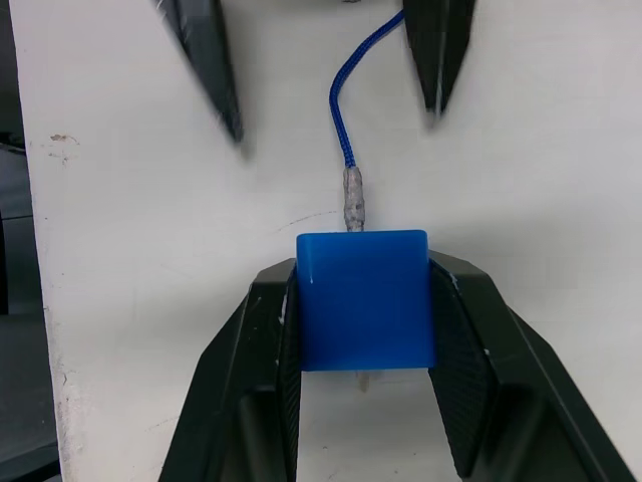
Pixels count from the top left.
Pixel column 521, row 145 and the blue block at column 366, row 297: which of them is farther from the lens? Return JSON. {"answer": "pixel column 521, row 145"}
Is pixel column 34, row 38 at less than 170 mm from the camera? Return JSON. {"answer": true}
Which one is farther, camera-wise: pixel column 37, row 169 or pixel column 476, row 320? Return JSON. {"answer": "pixel column 37, row 169"}
